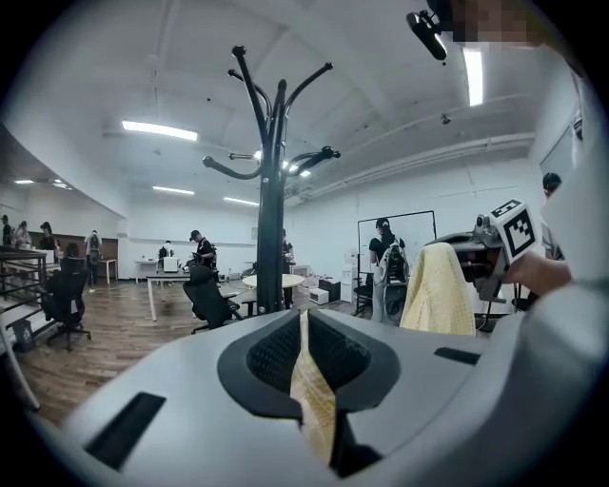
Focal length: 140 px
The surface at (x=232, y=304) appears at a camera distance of 6 ft.
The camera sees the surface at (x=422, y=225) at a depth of 5 ft.
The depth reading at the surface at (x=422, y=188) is 7 ft.
